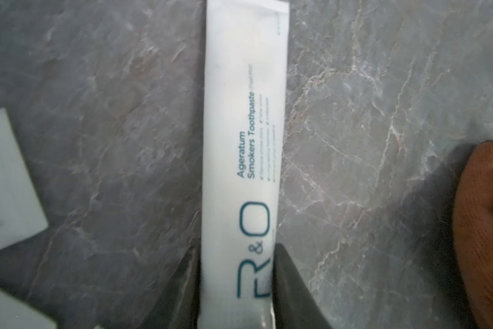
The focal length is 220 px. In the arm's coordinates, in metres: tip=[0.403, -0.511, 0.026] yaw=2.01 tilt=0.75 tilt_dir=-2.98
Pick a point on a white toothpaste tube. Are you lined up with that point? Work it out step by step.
White toothpaste tube: at (243, 118)
Going straight down, the gripper lands at: (232, 263)
Offset right in the picture: about 0.000 m
Offset up in the picture: about 0.056 m
Picture right, in the arm's axes = (cos(yaw), sin(yaw)) = (cos(2.01), sin(2.01)) = (-0.425, 0.905)
Picture up, in the arm's axes = (-sin(yaw), cos(yaw)) = (-0.905, -0.425)
Move = offset right * picture right + offset up * picture up = 0.000 * (-0.425, 0.905) + 0.056 * (-0.905, -0.425) = (-0.051, -0.024) m
New position = tip + move = (0.403, -0.511) + (-0.051, -0.024) = (0.352, -0.535) m
Distance to move = sqrt((-0.051)^2 + (-0.024)^2) = 0.056 m
Lined up (within 0.02 m)? 0.056 >= 0.02, so no
